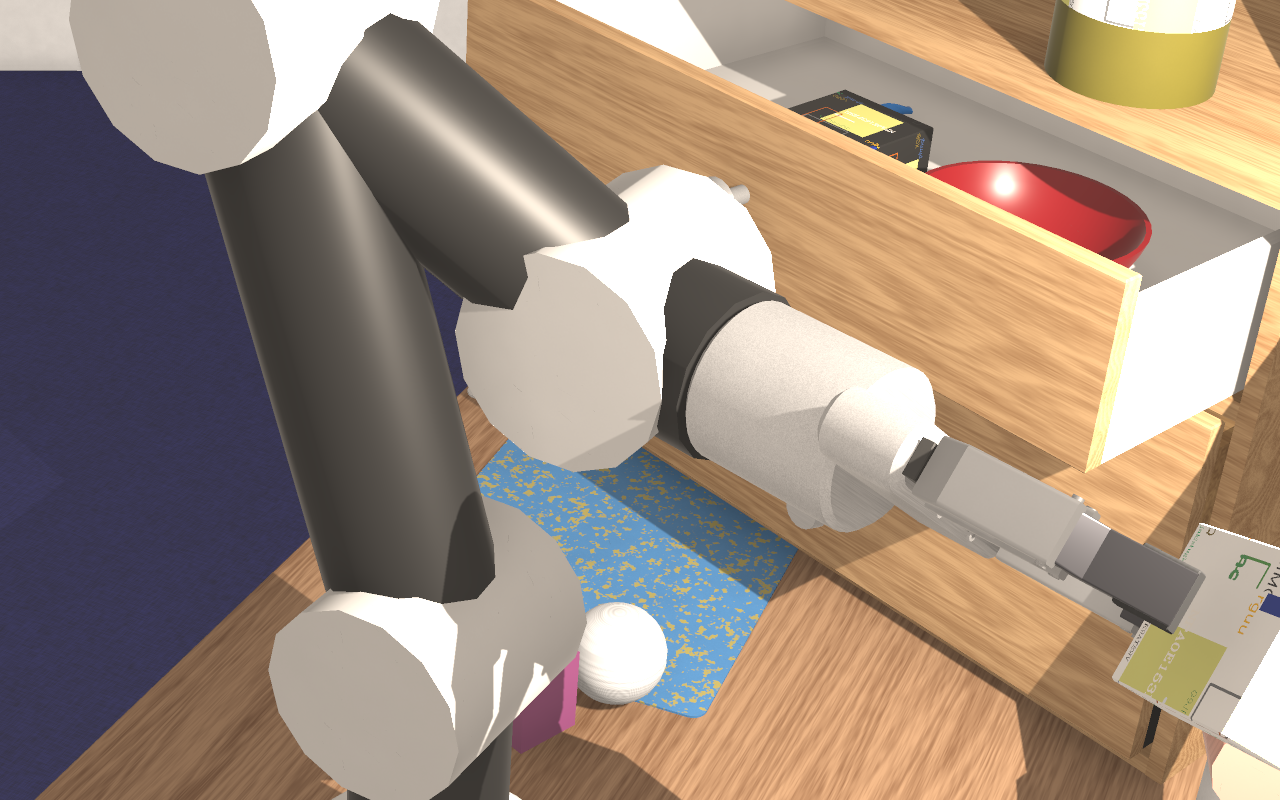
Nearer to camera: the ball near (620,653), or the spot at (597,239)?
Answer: the spot at (597,239)
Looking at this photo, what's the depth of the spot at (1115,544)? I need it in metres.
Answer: about 0.702 m
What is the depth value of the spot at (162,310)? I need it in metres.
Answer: about 2.821 m
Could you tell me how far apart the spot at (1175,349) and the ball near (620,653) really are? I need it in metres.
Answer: about 0.346 m
